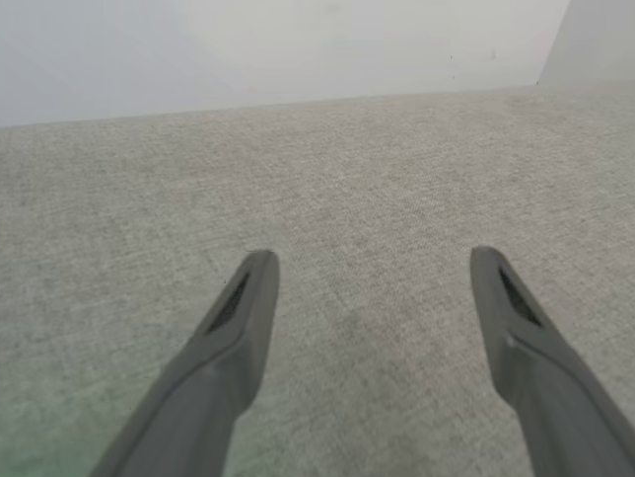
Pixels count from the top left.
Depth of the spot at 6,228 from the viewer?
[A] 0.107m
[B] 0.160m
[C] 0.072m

[B]

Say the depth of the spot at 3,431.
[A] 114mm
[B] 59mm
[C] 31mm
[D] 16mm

[A]

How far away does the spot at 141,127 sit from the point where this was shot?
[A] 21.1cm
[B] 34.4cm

[A]

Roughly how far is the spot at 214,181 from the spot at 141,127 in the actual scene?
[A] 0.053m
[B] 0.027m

[A]

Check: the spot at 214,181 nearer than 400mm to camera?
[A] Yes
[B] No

[A]

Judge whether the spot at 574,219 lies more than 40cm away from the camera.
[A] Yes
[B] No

[B]

